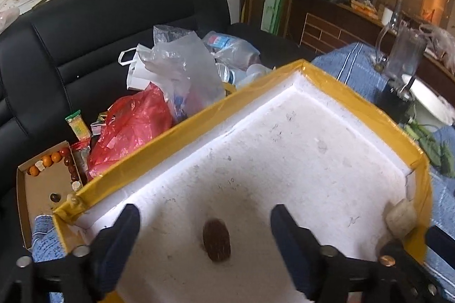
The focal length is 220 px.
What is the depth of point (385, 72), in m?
0.365
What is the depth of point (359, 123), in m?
0.231
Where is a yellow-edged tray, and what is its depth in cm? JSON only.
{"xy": [151, 154], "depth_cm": 14.9}
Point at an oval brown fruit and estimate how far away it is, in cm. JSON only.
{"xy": [217, 240], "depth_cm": 14.5}
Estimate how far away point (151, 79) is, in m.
0.539
